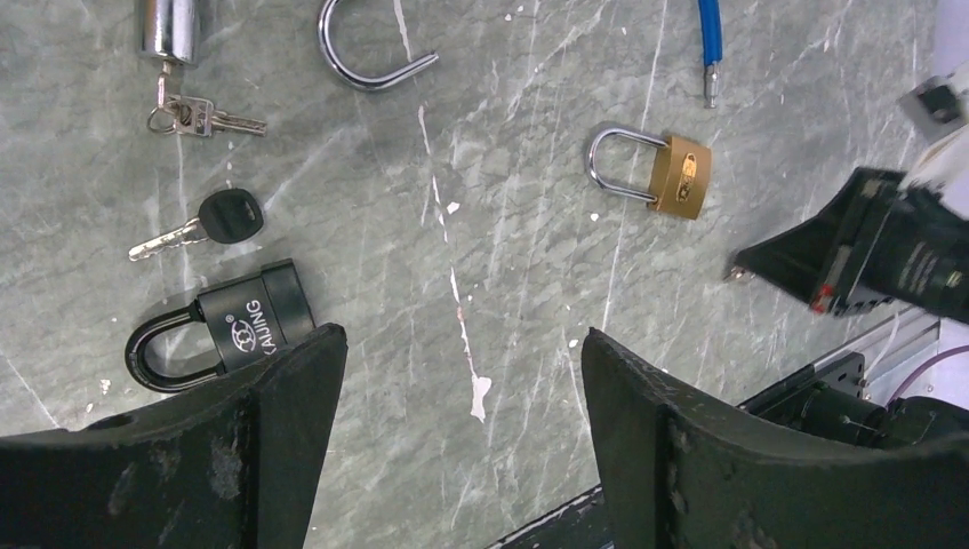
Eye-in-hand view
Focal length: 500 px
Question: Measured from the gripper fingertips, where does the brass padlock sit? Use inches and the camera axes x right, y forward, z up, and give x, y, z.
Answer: 5.9, 8.8, 3.1

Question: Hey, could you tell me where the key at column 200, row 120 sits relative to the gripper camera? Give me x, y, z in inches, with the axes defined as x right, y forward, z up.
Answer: -5.4, 9.4, 3.0

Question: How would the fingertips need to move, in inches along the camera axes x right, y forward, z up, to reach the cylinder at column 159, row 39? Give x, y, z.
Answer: -5.3, 2.4, 4.7

